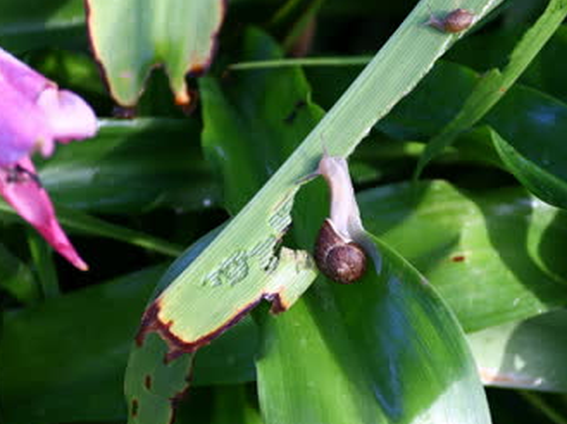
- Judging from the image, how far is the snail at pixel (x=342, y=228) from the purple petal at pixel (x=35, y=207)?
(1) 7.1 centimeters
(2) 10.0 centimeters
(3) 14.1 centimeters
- (3)
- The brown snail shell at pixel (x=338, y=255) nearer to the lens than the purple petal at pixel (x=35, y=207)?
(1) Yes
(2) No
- (2)
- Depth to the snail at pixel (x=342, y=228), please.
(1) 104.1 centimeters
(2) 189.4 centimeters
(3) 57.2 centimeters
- (3)
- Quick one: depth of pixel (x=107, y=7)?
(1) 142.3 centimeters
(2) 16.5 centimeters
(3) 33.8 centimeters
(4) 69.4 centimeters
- (4)
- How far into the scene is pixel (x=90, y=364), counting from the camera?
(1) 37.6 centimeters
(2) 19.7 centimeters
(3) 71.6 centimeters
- (3)
